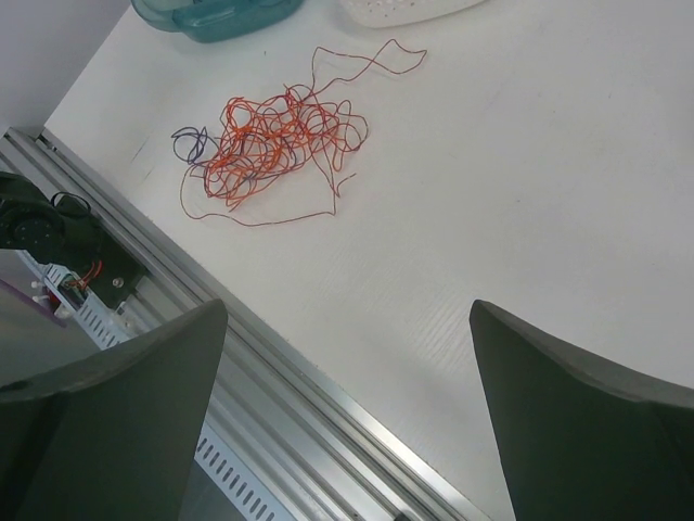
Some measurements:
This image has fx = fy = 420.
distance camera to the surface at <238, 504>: 0.43 m.
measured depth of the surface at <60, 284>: 0.58 m.
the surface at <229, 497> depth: 0.44 m.
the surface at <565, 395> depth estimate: 0.08 m.
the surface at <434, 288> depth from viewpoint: 0.43 m.
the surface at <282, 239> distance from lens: 0.49 m.
